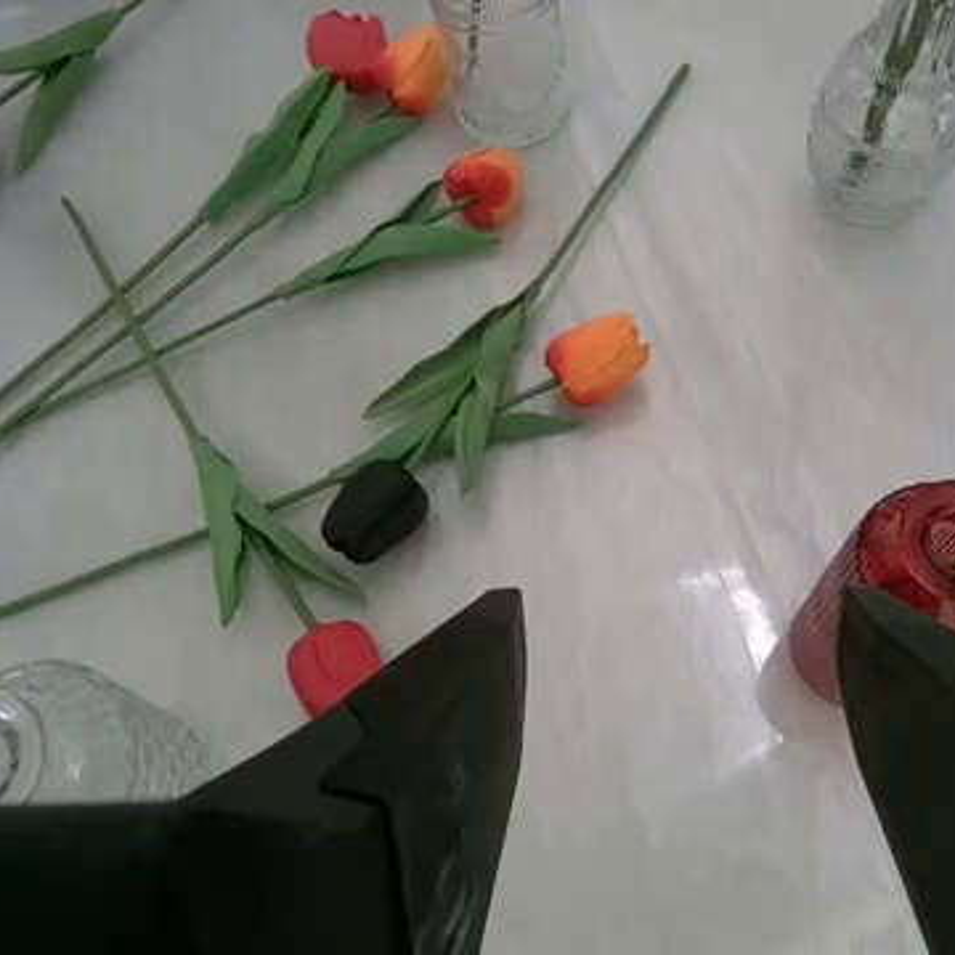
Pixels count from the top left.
Q1. If the gripper closed right now aiming at the red vase, on which side of the red vase, from the camera's view, would the gripper close, left or right?
A1. Left.

Q2. If a wipe transition reveals the image starting from the left edge, is the gripper revealed after or before the red vase?
A2. Before.

